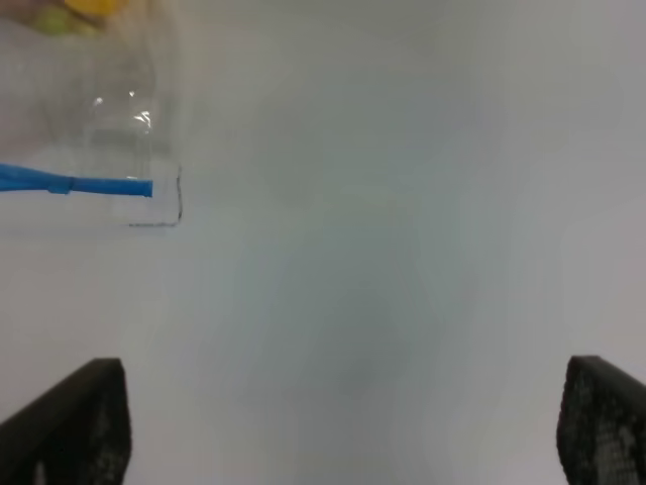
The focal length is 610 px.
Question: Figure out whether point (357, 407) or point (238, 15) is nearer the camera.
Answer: point (357, 407)

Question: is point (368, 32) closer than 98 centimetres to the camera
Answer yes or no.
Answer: yes

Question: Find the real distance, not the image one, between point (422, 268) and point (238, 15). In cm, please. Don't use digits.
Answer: twenty-three centimetres

